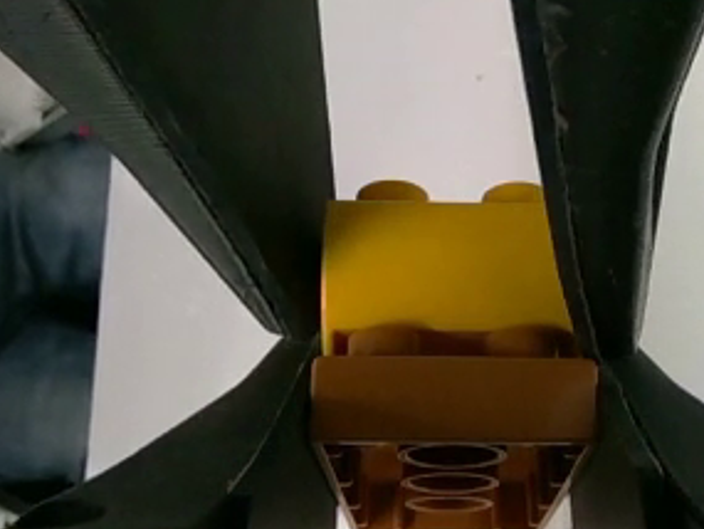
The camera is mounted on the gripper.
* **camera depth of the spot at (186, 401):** 73.0 cm
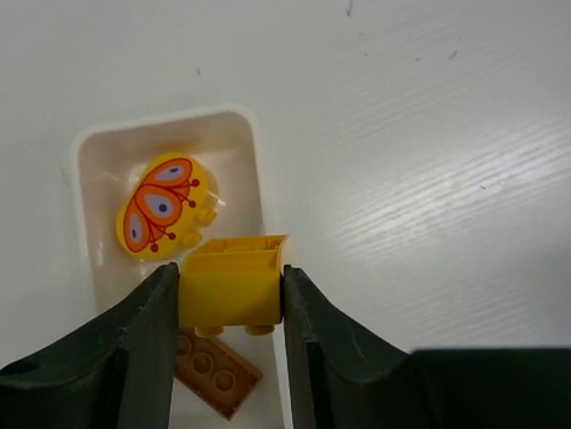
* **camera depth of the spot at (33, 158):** 29.5 cm
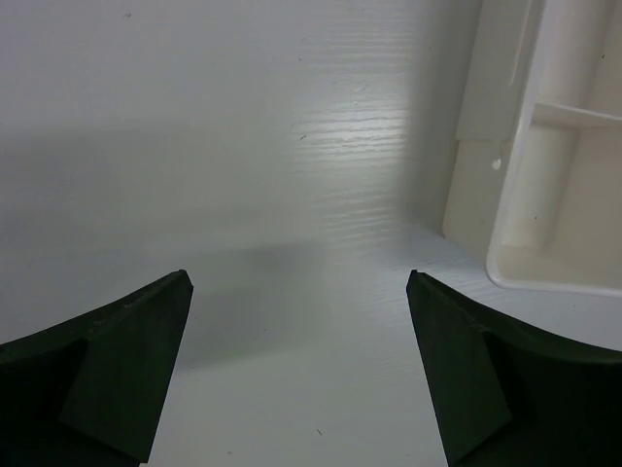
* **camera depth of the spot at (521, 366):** 6.9 cm
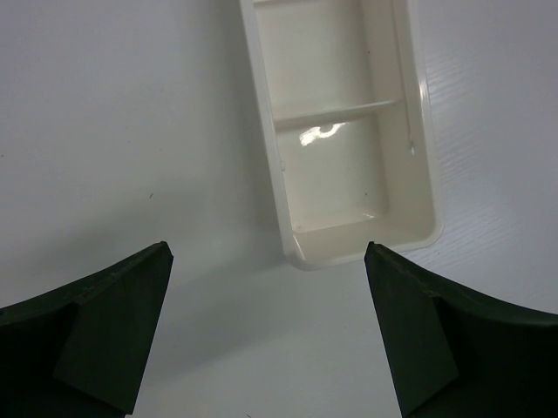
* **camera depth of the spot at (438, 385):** 8.3 cm
